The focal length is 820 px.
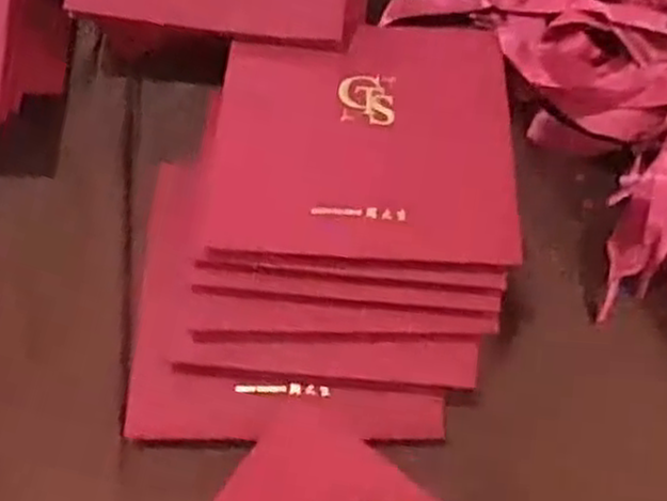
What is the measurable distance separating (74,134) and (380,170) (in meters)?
0.170

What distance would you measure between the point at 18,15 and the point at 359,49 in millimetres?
173

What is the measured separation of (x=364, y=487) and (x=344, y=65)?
0.662 feet

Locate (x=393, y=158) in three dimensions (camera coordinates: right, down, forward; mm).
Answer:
(28, -43, 378)

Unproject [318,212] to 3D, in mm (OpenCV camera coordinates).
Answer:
(-7, -17, 363)

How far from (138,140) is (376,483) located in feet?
0.702

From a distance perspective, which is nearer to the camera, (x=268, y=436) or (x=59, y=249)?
(x=268, y=436)

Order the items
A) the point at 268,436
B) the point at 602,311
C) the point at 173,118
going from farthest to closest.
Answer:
the point at 173,118 → the point at 602,311 → the point at 268,436

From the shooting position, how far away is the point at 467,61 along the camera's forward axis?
40.5cm

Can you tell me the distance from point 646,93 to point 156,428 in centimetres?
27.9

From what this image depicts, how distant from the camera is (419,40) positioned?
41.7cm

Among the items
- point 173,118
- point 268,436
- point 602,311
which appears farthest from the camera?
point 173,118

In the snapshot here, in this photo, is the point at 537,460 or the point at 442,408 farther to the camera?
the point at 537,460

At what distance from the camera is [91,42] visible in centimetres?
44.8

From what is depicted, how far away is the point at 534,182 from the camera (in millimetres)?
415

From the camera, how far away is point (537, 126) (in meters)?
0.422

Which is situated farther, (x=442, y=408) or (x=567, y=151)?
(x=567, y=151)

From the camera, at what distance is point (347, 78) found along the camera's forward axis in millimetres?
402

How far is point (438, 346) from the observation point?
1.193ft

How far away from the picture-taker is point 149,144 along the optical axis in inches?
16.78

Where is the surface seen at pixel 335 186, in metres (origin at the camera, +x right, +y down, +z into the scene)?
(0.001, -0.029, 0.370)

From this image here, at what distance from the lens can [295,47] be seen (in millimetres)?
410

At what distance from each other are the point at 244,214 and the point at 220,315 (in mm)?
46
